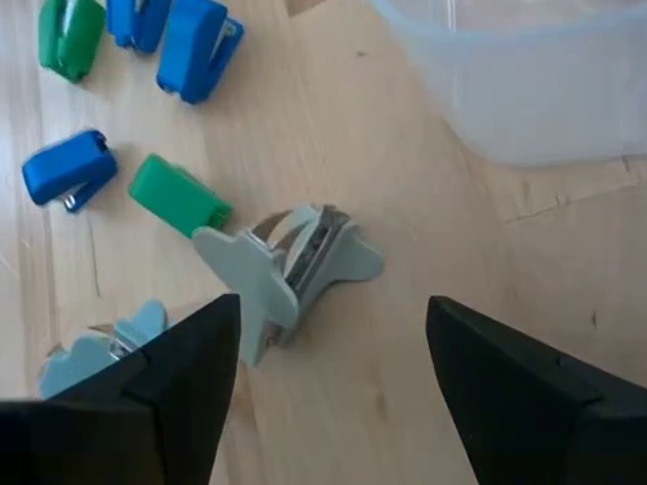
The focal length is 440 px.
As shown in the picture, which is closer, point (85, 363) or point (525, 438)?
point (525, 438)

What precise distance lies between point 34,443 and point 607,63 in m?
0.155

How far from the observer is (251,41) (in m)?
0.174

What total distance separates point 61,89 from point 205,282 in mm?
137

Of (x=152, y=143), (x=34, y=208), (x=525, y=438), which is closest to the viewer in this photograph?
(x=525, y=438)

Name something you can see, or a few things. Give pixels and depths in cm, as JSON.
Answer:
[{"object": "grey staple remover", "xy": [290, 267], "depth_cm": 13.9}]

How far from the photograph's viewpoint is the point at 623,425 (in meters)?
0.052

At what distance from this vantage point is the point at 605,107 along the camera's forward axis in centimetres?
12.6

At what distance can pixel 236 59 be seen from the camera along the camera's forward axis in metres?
0.175

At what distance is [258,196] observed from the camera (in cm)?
16.3

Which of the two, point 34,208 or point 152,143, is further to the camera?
point 34,208

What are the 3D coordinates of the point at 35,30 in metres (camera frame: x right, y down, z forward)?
(-0.157, -0.116, 0.228)

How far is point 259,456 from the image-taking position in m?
0.149

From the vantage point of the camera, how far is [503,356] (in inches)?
2.94

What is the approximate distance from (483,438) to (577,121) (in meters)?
0.095

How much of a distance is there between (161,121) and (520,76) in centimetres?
14.0

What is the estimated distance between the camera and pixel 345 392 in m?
0.141

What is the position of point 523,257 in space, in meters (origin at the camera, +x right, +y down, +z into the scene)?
(0.057, 0.004, 0.128)
